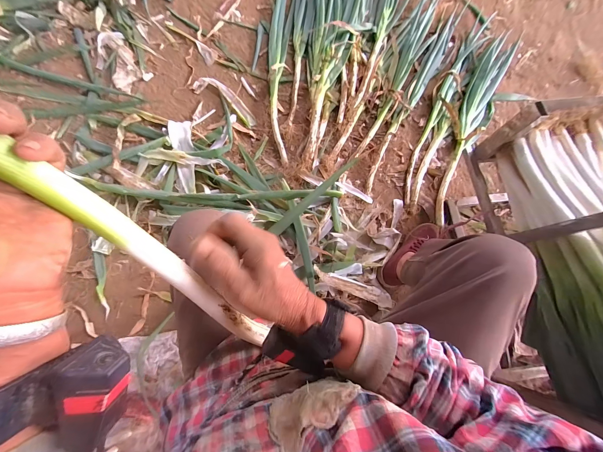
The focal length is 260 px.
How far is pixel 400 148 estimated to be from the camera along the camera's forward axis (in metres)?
0.875

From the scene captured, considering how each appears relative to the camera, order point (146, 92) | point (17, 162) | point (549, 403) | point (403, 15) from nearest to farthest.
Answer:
1. point (17, 162)
2. point (549, 403)
3. point (146, 92)
4. point (403, 15)

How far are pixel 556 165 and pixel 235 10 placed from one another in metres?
1.124

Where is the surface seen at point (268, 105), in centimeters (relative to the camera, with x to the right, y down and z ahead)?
(-11.1, -41.3, 89.0)

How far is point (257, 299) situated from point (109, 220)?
12.9cm

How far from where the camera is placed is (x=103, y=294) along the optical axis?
71.2 cm

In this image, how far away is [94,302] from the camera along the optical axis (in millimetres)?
709

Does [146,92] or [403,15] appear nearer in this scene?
[146,92]

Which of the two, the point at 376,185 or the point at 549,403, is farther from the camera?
the point at 376,185

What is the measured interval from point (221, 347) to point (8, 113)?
301 mm

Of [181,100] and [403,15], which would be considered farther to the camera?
[403,15]

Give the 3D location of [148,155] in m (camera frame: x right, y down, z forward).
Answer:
(-0.471, -0.217, 0.800)

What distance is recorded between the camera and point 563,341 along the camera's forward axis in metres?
0.508

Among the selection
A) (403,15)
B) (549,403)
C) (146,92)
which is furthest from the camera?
(403,15)

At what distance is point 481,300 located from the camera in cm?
36.7

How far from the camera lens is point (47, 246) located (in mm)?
148

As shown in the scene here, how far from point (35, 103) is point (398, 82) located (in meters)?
1.212

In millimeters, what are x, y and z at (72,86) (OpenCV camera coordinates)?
(-751, -458, 855)

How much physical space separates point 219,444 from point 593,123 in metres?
0.905

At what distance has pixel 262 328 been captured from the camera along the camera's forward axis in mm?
335

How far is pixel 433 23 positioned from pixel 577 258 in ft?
3.100

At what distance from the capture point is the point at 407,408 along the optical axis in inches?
8.88

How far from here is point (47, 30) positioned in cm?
89.4
